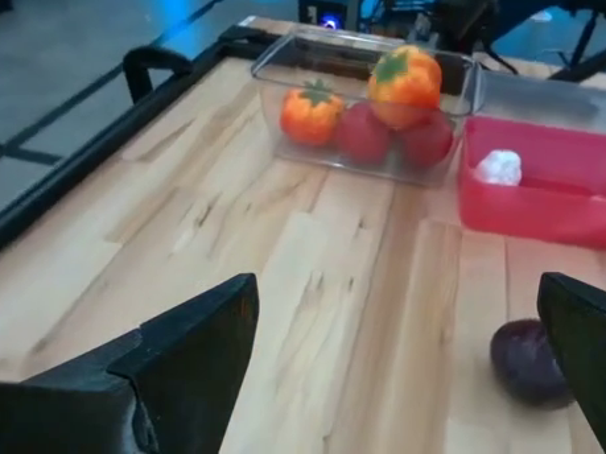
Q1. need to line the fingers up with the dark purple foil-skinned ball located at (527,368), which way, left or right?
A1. right

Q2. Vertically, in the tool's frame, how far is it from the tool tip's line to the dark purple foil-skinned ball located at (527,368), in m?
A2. down 0.14 m

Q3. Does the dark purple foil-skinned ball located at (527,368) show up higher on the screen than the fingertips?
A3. no

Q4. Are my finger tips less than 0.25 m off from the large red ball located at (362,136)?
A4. no

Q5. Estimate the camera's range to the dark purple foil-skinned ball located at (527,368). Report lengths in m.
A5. about 0.29 m

